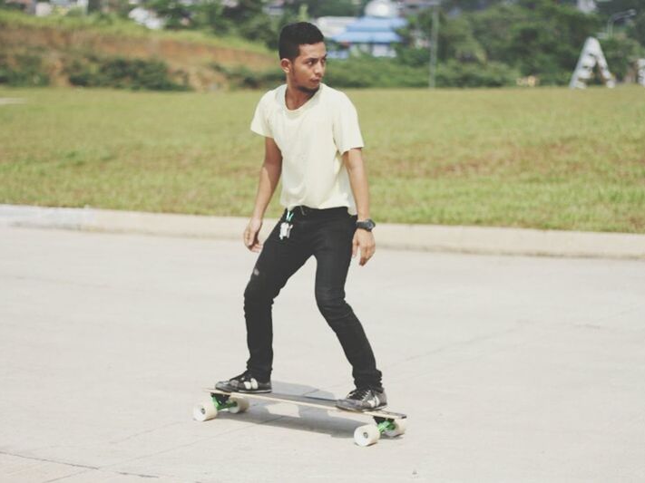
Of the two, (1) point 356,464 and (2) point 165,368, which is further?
(2) point 165,368

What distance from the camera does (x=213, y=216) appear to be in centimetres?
1446

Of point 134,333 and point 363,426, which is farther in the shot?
point 134,333

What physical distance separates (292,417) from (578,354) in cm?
230

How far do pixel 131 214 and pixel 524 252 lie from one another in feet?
15.2

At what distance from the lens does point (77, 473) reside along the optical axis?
17.1 feet

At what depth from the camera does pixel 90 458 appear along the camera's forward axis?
5481 millimetres

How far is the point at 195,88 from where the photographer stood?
5567cm

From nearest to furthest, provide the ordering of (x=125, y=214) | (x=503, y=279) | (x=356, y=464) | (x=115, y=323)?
1. (x=356, y=464)
2. (x=115, y=323)
3. (x=503, y=279)
4. (x=125, y=214)

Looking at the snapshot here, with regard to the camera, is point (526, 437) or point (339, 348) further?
point (339, 348)

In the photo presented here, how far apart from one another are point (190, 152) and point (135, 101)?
13.1 meters

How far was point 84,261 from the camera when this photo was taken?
1212 cm

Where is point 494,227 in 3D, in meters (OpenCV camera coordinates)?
(1.72, -0.14, 12.86)

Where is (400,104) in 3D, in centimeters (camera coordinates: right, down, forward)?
(164, -288, 2710)

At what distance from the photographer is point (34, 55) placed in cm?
5227

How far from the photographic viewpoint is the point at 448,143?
19726 millimetres

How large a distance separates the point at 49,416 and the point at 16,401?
1.28 ft

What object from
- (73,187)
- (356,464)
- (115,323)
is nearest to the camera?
(356,464)

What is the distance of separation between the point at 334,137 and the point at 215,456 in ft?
4.90

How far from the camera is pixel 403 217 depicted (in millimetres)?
13886

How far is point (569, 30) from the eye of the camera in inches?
2994

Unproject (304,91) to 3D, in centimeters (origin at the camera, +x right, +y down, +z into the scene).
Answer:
(-8, -67, 573)

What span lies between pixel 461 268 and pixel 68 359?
15.9 ft
